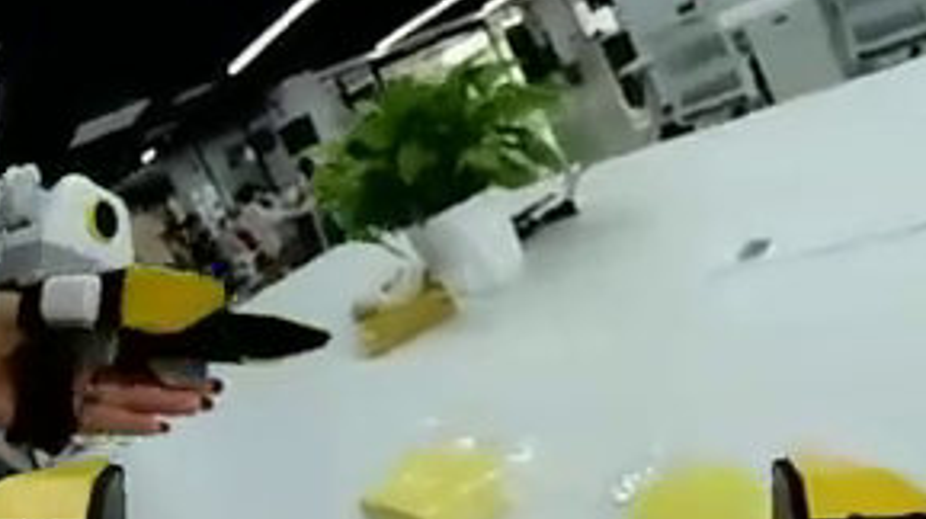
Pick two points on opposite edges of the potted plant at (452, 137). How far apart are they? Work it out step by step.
Real size ≈ 27.1 cm
Opposite edges: (408, 236), (485, 64)
Size in the image = √((485 - 408)² + (236 - 64)²) = 188 px
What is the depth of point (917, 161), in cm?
58.0
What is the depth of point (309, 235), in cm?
559.6
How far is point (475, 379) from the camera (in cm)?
66.7
